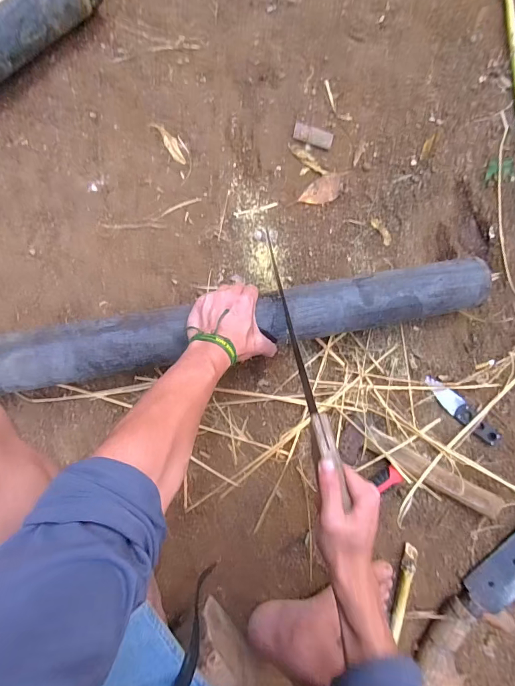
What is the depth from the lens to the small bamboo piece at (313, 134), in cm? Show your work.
Edges: (293, 129), (332, 143)
Real span across the line of sight ≈ 6.9 cm
Span in pixels = √((332 - 293)² + (143 - 129)²) = 41 px
Focal length ≈ 380 px
Distance = focal length · real span / span in pixels = 380 · 6.9 / 41 = 64.0 cm
